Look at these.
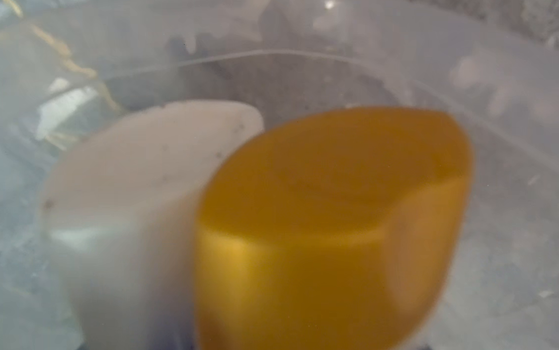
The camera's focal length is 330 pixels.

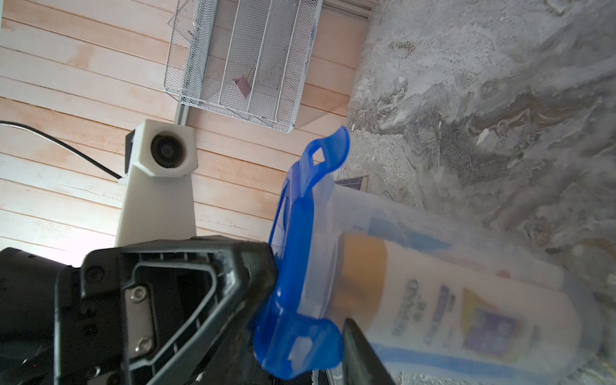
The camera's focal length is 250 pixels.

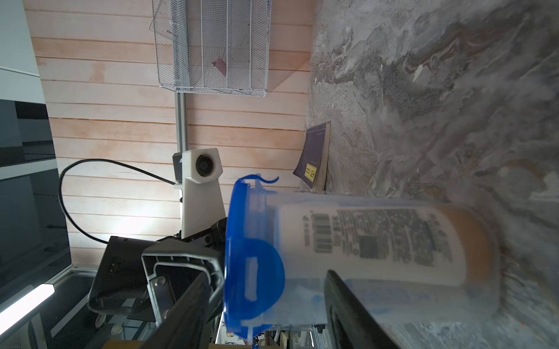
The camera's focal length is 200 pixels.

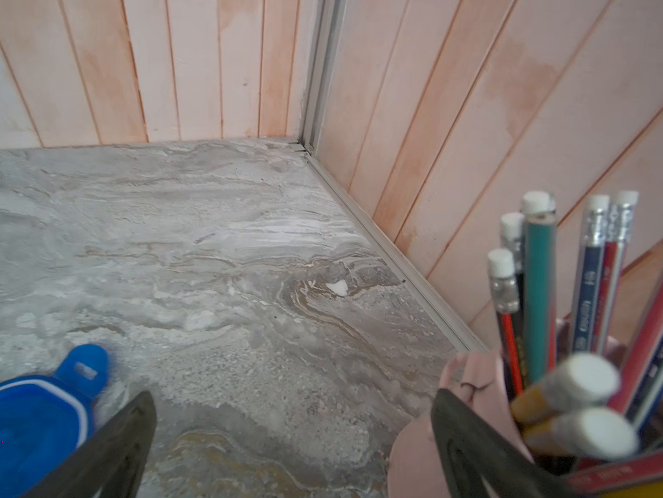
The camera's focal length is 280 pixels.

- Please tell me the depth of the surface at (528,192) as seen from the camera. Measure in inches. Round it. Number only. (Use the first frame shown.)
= 5
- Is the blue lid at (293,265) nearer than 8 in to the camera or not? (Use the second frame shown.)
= yep
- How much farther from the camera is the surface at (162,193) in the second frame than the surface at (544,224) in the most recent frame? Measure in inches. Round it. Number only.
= 2
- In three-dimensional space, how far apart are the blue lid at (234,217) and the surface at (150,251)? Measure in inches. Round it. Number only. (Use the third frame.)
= 3
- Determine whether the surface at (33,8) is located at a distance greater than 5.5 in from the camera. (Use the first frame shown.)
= nope
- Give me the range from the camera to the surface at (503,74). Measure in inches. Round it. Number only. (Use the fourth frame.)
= 10
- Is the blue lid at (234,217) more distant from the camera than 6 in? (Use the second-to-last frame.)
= nope
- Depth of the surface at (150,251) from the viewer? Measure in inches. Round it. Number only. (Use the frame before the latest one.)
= 5
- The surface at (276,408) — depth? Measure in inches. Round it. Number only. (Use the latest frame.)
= 8
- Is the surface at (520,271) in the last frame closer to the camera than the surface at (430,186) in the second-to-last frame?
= yep
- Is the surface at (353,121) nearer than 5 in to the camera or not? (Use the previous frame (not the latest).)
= nope
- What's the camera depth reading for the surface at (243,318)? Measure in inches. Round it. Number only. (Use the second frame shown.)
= 4
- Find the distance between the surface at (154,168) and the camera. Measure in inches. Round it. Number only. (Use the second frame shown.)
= 6
